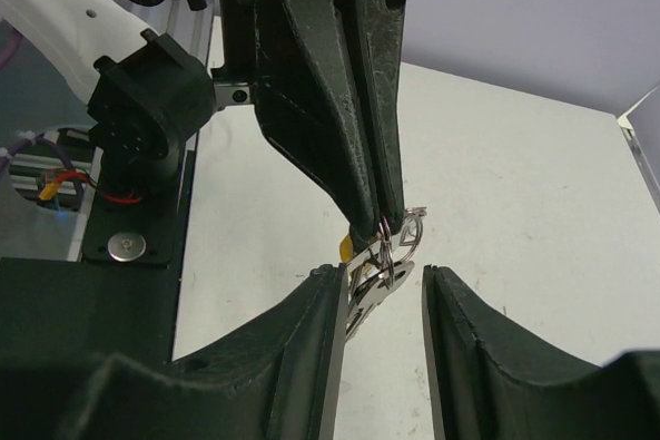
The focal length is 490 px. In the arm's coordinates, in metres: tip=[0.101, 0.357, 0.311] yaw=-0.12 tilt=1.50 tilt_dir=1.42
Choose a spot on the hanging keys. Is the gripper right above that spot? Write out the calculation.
Hanging keys: at (374, 282)
Going straight down, the gripper lands at: (362, 303)
Gap right in the picture ≈ 0.003 m
Gap up in the picture ≈ 0.007 m
Picture right, in the arm's axes = (cos(yaw), sin(yaw)) = (cos(-0.12), sin(-0.12)) = (0.993, -0.120)
Picture up, in the arm's axes = (-sin(yaw), cos(yaw)) = (0.120, 0.993)
Move = gap right × picture right + gap up × picture up = 0.003 × (0.993, -0.120) + 0.007 × (0.120, 0.993) = (0.004, 0.007) m
Goal = tip + move = (0.101, 0.357) + (0.004, 0.007) = (0.105, 0.364) m
Length of the move = √(0.004² + 0.007²) = 0.008 m
Lined up (within 0.02 m)? 0.008 < 0.02, so yes
